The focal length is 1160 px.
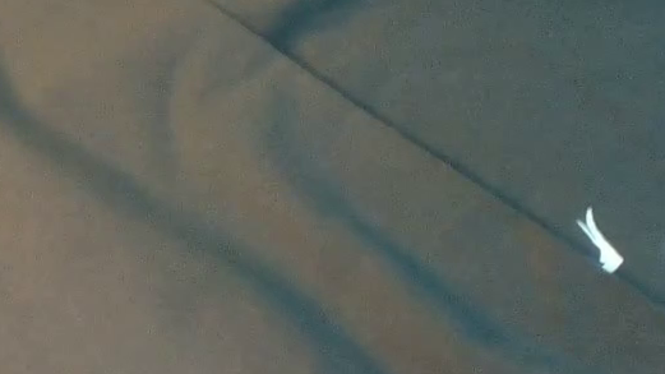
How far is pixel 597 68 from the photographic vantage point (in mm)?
375

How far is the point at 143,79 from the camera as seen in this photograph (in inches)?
16.10

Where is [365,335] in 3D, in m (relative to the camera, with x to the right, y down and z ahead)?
(0.010, 0.045, 0.348)

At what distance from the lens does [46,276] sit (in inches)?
14.98

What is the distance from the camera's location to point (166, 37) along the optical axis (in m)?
0.41

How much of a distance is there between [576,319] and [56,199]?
17.5 cm

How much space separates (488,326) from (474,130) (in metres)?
0.07

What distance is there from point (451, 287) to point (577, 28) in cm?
10.2

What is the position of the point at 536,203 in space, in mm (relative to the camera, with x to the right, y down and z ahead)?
(63, 5, 357)

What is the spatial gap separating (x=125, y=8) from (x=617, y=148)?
0.596 feet

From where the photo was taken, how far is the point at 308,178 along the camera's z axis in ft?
1.24

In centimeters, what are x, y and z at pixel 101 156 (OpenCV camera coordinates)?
(-7.6, -1.0, 39.8)

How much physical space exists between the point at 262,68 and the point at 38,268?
98 mm

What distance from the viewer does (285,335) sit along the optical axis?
0.35 m

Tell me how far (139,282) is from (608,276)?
0.15 m

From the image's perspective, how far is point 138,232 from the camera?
0.38 metres

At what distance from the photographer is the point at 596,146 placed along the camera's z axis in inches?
14.23

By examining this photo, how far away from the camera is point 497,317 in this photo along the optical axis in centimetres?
34.1
